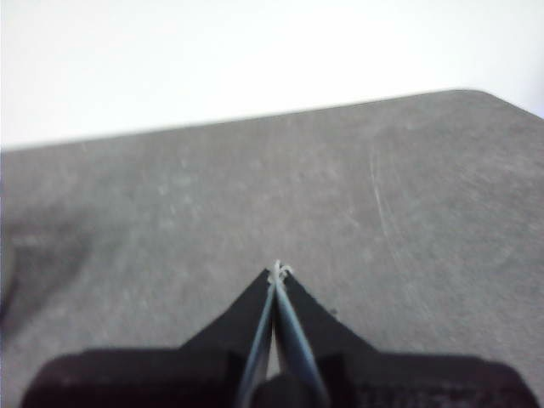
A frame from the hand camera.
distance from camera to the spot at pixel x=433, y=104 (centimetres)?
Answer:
68.7 centimetres
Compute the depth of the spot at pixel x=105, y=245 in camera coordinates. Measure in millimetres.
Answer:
414 millimetres
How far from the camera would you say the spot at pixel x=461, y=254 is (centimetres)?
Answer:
33.4 centimetres
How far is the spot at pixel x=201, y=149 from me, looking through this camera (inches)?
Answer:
24.8 inches
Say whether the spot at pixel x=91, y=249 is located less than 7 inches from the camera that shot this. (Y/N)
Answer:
N
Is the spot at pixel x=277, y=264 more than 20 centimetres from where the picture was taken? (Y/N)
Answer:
Y
